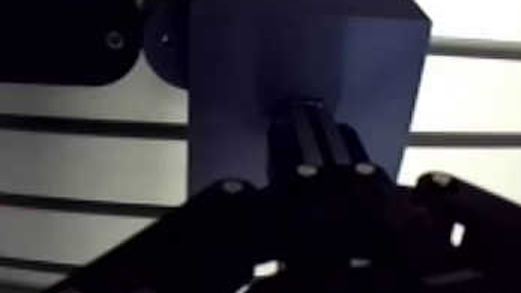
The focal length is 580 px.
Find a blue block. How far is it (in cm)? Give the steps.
Location: (310, 29)
Opposite edges: (189, 73), (421, 73)
Size in pixels = 421 - 189 = 232 px
Physical size: about 7.3 cm
Distance = focal length * physical size / size in pixels = 580 * 7.3 / 232 = 18.2 cm
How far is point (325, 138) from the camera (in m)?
0.15
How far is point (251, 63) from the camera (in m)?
0.17
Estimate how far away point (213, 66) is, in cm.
17.4
